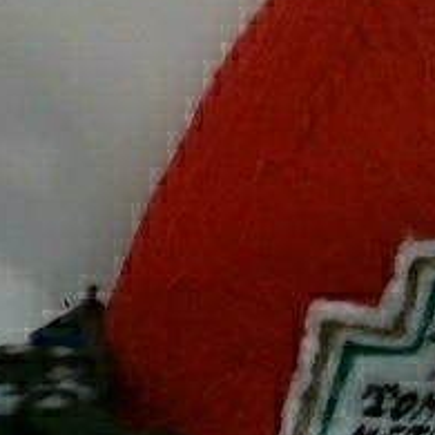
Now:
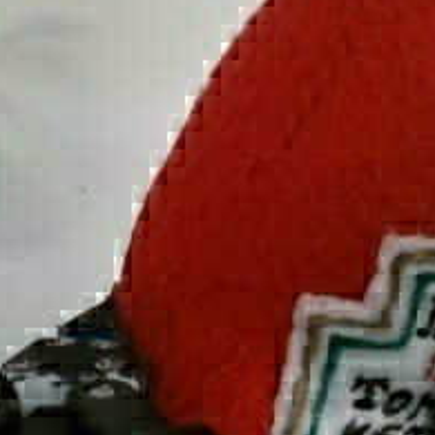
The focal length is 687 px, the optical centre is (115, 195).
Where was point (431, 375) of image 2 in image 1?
on the gripper
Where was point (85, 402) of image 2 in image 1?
on the gripper
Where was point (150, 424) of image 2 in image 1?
on the gripper
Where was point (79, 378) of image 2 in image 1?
on the gripper
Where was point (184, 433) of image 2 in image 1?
on the gripper
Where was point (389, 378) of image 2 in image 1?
moved
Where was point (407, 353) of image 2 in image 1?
moved
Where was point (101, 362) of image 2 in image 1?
on the gripper
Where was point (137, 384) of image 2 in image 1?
on the gripper
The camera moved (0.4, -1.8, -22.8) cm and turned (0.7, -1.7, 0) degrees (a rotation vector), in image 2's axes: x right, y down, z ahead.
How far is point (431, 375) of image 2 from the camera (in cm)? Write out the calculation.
Same point in image 1: it moves with the camera, so can't triangulate
Estimated depth ≈ 11.5 cm
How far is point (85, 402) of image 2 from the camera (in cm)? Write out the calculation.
Same point in image 1: it moves with the camera, so can't triangulate
Estimated depth ≈ 10.6 cm
